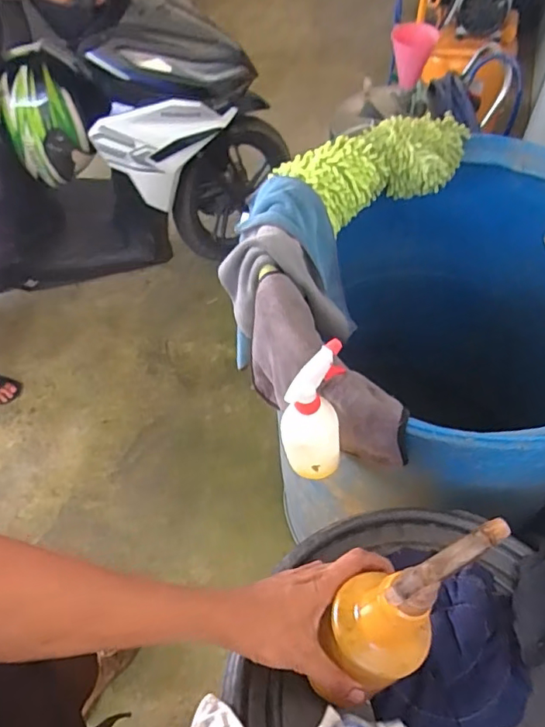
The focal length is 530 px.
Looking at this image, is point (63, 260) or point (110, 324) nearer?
point (63, 260)

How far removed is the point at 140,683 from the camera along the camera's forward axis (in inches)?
48.38

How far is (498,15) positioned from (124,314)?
6.092 feet

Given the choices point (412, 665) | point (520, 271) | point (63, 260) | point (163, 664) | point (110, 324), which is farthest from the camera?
point (110, 324)

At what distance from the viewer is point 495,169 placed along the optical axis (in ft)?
3.11

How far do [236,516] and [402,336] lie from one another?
67.1cm

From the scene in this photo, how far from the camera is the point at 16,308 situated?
1874 millimetres

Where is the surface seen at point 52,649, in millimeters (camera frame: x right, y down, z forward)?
(-154, 201, 369)

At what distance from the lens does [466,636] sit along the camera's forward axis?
0.58 metres

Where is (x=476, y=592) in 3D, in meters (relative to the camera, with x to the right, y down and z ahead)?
(0.234, 0.263, 0.600)

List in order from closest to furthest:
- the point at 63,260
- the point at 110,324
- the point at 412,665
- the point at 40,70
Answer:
the point at 412,665
the point at 40,70
the point at 63,260
the point at 110,324

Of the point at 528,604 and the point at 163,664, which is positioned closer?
the point at 528,604

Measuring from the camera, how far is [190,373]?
1.70m

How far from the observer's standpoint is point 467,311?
45.93 inches

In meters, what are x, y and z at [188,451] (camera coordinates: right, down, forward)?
(-0.249, 0.264, 1.593)

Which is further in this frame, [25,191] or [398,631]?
[25,191]

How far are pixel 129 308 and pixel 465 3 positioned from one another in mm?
1747

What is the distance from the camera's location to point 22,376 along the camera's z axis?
1757 millimetres

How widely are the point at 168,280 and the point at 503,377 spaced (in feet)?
4.03

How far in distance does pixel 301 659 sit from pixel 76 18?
57.07 inches

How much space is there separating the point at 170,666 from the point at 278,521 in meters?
0.44

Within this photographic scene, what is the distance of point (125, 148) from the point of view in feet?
4.55

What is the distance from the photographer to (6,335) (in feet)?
6.01
